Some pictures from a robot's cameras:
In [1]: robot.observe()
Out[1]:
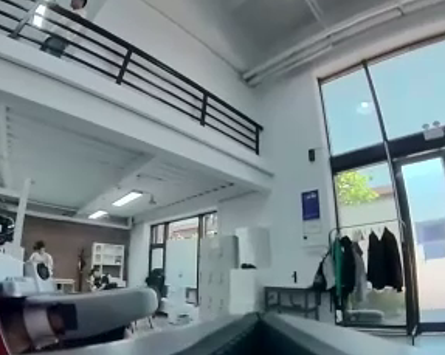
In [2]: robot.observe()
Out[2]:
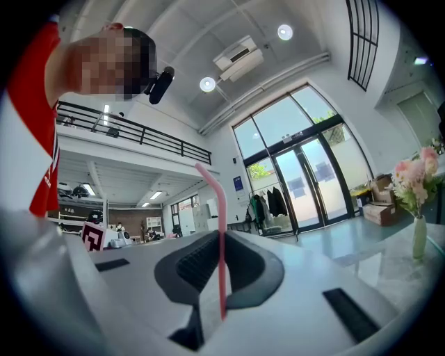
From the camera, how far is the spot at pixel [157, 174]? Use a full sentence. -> The range from the camera to the spot at pixel [157, 174] is 2.83 meters.
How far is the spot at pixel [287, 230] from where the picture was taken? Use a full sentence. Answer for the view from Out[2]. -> Along the camera's viewing axis, the spot at pixel [287, 230] is 2.51 meters out.
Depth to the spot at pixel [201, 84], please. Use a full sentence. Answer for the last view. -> Along the camera's viewing axis, the spot at pixel [201, 84] is 2.63 meters out.
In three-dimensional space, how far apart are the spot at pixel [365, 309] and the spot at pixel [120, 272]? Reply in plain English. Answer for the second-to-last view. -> Straight-line distance, the spot at pixel [365, 309] to the spot at pixel [120, 272]: 6.14 meters.
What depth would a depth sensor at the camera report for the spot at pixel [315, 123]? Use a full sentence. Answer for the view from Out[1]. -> The spot at pixel [315, 123] has a depth from the camera of 3.52 meters.
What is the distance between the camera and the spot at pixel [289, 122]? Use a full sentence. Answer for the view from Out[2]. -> Judging by eye, the spot at pixel [289, 122] is 2.78 meters from the camera.
